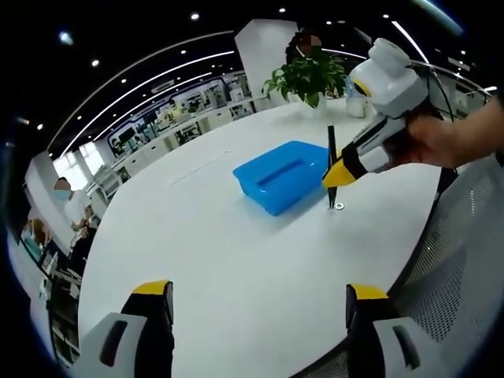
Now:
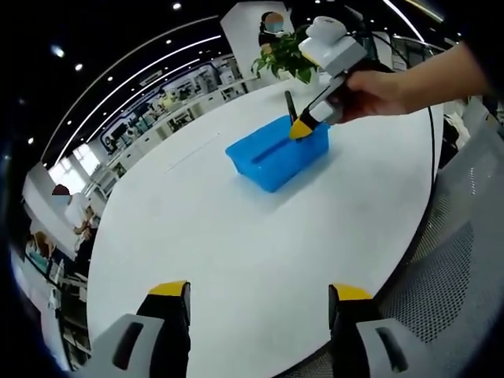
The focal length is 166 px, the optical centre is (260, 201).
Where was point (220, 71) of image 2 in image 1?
[230, 87]
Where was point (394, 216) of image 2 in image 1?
[391, 243]
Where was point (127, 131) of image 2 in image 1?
[135, 137]
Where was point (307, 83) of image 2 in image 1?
[315, 107]
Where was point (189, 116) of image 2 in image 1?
[196, 129]
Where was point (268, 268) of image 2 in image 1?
[267, 288]
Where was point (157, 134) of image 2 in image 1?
[164, 143]
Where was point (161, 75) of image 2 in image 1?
[173, 85]
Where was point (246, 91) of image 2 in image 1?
[254, 110]
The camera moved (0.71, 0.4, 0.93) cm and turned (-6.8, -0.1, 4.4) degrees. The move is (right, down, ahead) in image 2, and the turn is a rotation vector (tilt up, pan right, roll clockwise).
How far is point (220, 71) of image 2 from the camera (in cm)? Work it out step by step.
In image 1: (230, 87)
Lens distortion: too large to triangulate
Depth by eye ≈ 369.5 cm
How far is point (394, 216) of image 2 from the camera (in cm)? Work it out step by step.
In image 1: (391, 243)
Lens distortion: too large to triangulate
Depth by eye ≈ 16.7 cm
